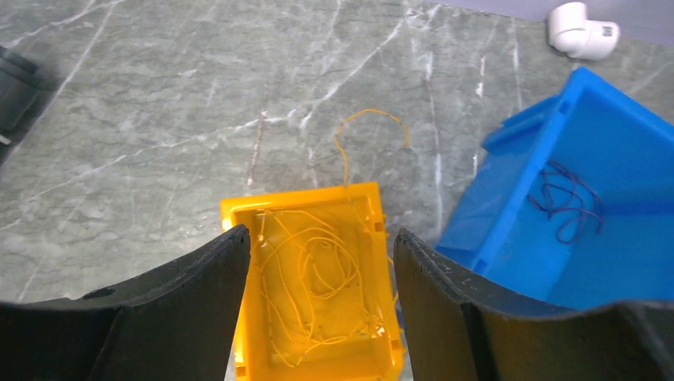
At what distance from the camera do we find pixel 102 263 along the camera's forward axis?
0.310m

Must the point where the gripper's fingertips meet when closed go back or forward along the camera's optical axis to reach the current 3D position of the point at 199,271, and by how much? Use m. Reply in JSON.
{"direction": "back", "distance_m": 0.056}

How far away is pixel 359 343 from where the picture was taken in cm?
32.4

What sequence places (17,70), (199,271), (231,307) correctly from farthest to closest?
(17,70), (231,307), (199,271)

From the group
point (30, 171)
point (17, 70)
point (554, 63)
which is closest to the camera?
point (17, 70)

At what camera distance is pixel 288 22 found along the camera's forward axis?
1.149 ft

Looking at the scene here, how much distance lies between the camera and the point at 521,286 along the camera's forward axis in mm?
344

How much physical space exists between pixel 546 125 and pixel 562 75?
180 millimetres

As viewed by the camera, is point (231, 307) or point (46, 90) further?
point (46, 90)

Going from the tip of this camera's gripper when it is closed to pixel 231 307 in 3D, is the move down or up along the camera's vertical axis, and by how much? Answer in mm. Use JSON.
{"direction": "down", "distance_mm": 24}

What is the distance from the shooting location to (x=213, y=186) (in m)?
0.327

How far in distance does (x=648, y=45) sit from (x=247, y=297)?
0.512m

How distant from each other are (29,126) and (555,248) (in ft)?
1.722

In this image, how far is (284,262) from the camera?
0.324 metres

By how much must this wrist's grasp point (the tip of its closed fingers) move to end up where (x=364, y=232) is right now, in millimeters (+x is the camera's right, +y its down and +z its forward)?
(30, 16, 137)

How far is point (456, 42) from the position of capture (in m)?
0.367

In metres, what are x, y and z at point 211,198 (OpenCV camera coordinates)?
(-0.119, 0.005, 0.326)

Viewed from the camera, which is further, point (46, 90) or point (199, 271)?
point (46, 90)

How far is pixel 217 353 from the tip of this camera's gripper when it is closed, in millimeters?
62

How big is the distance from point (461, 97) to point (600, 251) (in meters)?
0.200

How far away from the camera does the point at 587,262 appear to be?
1.075ft

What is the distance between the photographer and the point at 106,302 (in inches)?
2.60

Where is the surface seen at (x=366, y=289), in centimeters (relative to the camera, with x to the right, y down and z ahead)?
(2.8, 9.1, 32.2)

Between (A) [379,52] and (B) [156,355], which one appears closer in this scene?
(B) [156,355]

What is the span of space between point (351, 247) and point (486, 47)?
0.857 ft

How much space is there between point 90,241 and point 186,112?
14.8cm

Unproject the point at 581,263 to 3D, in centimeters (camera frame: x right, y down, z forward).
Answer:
(24.1, 6.9, 33.3)
